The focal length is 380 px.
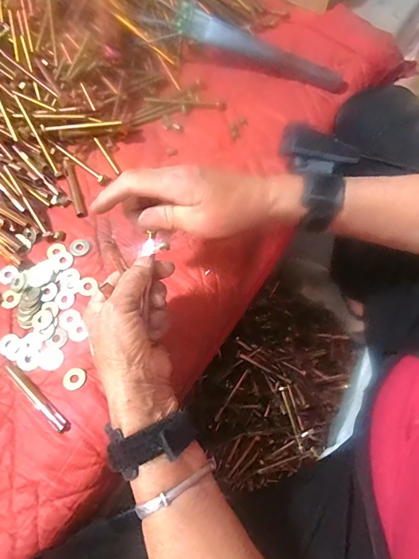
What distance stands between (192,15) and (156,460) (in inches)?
21.28

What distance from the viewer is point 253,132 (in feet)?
1.643

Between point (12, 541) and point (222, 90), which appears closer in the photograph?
point (12, 541)

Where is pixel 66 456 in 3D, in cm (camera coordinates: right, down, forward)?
(-13.0, 16.0, 34.0)

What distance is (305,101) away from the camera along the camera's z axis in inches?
20.04

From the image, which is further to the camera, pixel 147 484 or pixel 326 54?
pixel 326 54

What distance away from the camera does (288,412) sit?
64.4 centimetres

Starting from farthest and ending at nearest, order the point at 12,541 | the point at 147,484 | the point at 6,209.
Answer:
the point at 6,209
the point at 12,541
the point at 147,484

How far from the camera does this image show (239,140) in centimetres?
50.1

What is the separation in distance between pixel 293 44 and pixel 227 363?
20.95 inches

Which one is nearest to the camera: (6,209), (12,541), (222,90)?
(12,541)

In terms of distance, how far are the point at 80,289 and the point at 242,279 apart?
0.189 meters

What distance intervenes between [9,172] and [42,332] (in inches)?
8.23

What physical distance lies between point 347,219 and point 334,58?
14.35 inches

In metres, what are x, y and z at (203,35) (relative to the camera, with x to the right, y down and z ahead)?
(-0.009, -0.334, 0.515)

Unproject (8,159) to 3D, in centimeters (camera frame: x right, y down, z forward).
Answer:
(-24.7, -14.8, 46.2)

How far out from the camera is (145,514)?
26.1 cm

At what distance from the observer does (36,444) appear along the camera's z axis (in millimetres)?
346

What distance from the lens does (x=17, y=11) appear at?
0.517m

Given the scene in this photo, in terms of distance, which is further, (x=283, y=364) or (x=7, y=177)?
(x=283, y=364)

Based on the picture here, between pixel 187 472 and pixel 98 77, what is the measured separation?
19.55 inches

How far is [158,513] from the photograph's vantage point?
257 mm

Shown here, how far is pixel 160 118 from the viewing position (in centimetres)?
52.1
